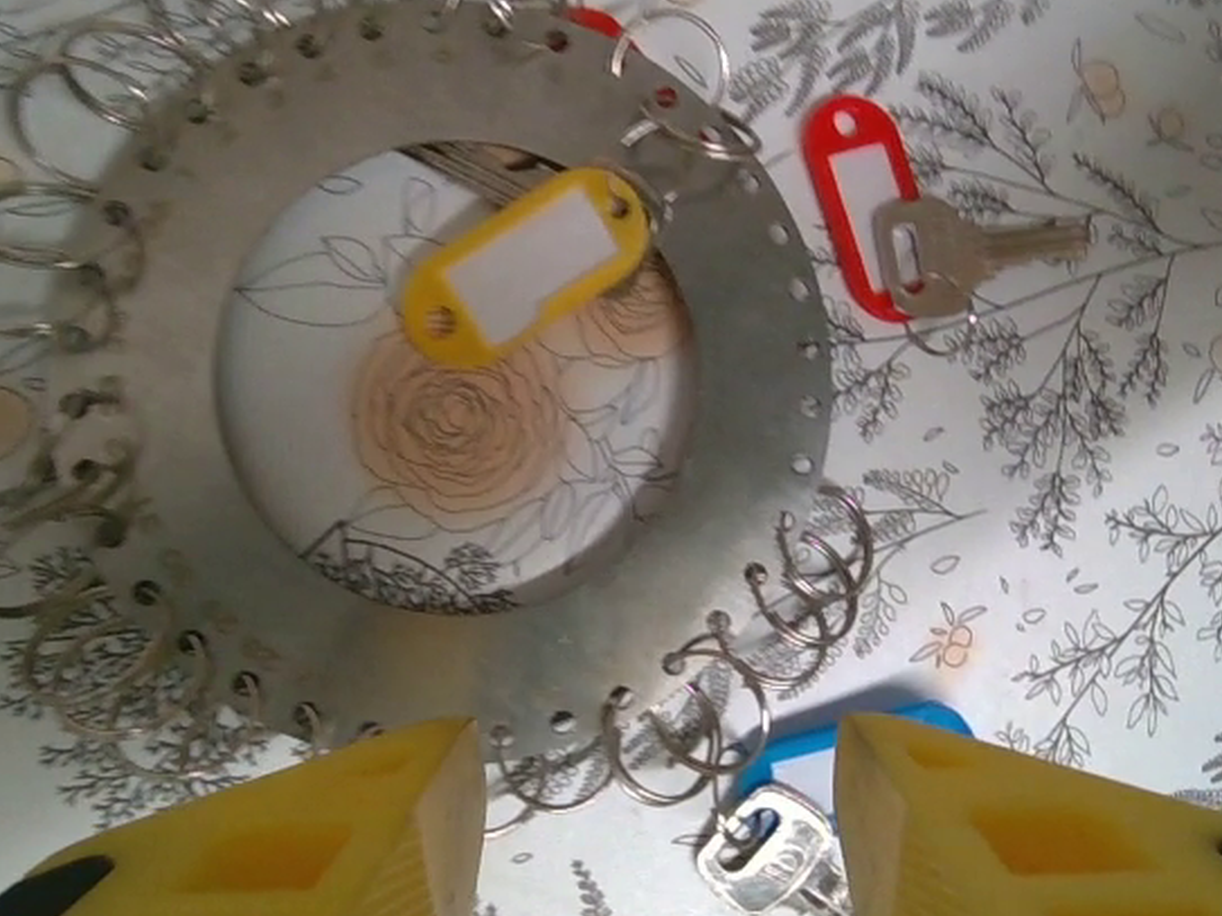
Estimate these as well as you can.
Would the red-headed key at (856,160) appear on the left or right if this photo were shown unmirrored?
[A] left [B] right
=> [B]
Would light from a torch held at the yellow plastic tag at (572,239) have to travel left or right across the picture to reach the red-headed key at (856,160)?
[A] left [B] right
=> [B]
